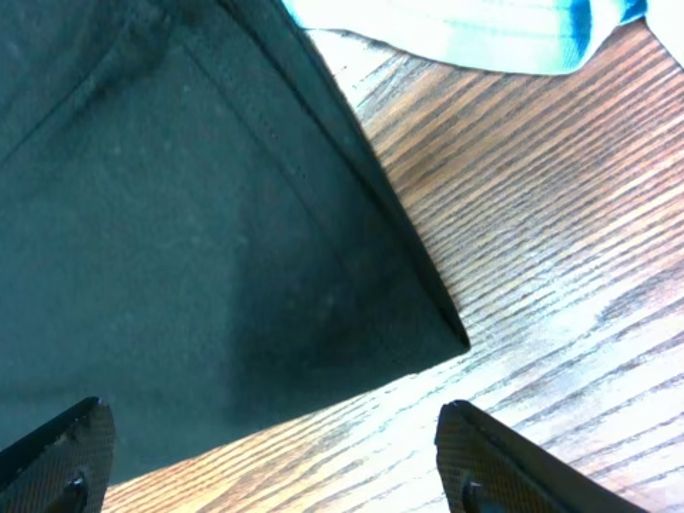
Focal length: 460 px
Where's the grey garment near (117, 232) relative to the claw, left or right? Hmm, left.
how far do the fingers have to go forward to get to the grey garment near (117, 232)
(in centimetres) 8.1 centimetres forward.
